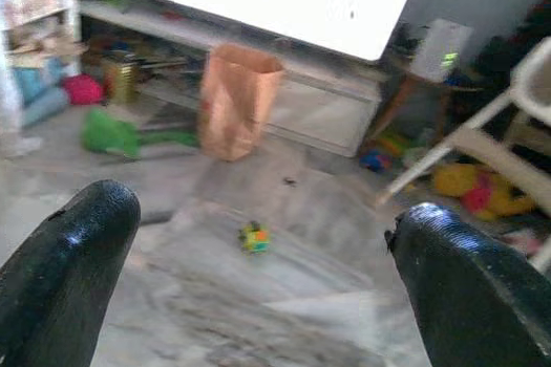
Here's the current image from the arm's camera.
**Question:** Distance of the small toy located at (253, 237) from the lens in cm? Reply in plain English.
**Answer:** In camera coordinates, the small toy located at (253, 237) has a depth of 118.8 centimetres.

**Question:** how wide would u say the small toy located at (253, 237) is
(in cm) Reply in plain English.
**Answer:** Measured across, the small toy located at (253, 237) comes to 8.1 centimetres.

